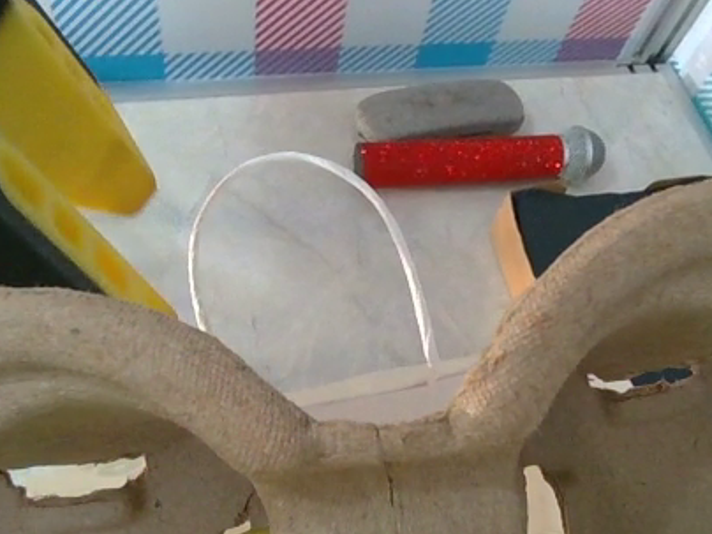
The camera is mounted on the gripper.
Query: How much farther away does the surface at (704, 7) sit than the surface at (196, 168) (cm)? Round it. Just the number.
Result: 14
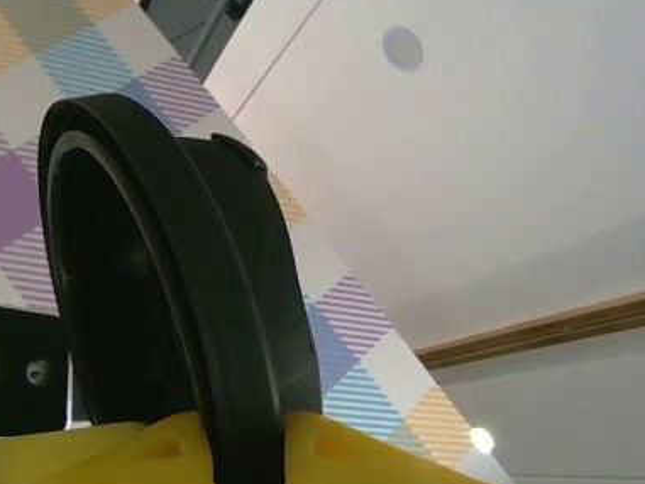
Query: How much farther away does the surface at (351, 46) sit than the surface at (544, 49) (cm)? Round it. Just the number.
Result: 41
